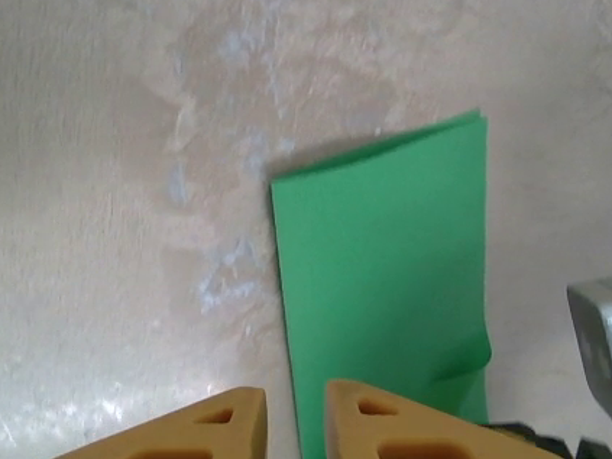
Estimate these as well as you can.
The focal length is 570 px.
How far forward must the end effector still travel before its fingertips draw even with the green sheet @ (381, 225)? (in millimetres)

Roughly 99 mm.

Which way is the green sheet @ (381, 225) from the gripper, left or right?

Easy: right.

